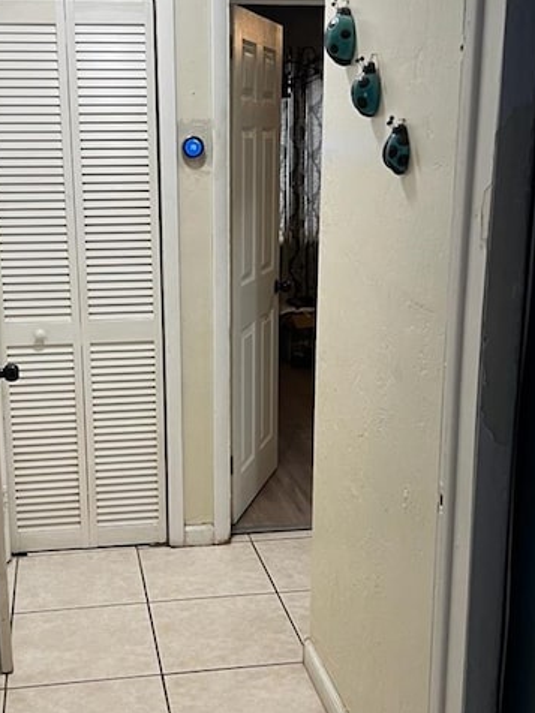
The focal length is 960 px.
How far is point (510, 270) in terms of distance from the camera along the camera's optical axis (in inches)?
58.0

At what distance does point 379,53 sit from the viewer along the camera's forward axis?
2.07m

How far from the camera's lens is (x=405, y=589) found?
2.03 m

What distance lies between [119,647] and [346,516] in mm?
994

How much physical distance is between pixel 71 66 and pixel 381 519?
1998 millimetres

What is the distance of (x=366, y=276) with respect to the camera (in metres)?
2.23

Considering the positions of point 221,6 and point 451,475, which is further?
point 221,6

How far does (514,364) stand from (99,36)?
91.4 inches

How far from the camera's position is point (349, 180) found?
231 cm

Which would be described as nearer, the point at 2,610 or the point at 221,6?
the point at 2,610

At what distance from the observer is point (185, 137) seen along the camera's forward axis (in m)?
3.41

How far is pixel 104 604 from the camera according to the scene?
3248 millimetres

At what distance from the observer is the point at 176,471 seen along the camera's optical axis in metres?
3.67

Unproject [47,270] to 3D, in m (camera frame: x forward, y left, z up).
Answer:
(3.43, 0.80, 0.31)

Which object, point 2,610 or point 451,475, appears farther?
point 2,610

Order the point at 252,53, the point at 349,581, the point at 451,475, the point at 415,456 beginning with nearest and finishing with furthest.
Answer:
the point at 451,475 < the point at 415,456 < the point at 349,581 < the point at 252,53

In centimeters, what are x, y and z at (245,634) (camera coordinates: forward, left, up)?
(306, 7, -89)

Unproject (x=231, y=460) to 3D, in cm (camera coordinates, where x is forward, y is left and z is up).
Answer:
(378, 14, -41)

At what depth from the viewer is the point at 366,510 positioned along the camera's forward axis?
227 cm

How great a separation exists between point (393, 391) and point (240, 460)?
1.89 meters

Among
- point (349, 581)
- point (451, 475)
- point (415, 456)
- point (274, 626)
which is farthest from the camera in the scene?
point (274, 626)

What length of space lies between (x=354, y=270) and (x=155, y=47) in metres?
1.47

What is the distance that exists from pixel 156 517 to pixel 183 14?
6.10ft
